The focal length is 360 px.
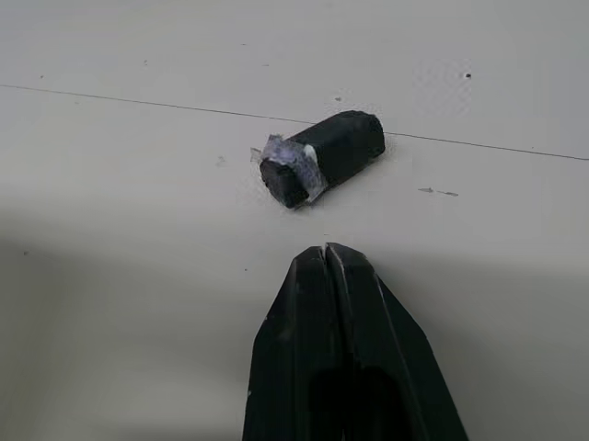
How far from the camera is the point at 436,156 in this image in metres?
0.12

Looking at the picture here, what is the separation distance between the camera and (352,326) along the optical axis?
0.07m

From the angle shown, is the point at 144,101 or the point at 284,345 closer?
the point at 284,345

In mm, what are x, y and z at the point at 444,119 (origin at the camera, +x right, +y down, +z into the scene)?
(55, -37, 130)

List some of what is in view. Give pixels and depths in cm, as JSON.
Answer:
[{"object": "small black cylinder", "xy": [322, 155], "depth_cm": 10.7}]

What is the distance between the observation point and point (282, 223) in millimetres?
114

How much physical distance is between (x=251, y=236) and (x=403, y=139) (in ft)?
0.21

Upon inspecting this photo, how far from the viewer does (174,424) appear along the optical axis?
3.28 inches

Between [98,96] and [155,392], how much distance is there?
134mm

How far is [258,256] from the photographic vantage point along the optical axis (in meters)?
0.11

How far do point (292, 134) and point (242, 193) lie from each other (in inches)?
1.18

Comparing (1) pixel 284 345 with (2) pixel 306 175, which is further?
(2) pixel 306 175

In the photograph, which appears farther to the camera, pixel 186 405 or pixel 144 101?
pixel 144 101

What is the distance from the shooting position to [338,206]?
0.380ft

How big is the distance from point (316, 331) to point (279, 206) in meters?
0.06

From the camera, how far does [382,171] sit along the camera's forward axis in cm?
12.1

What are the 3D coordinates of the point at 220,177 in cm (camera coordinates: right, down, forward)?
(-2.4, -1.5, 12.5)

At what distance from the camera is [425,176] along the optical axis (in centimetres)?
11.8
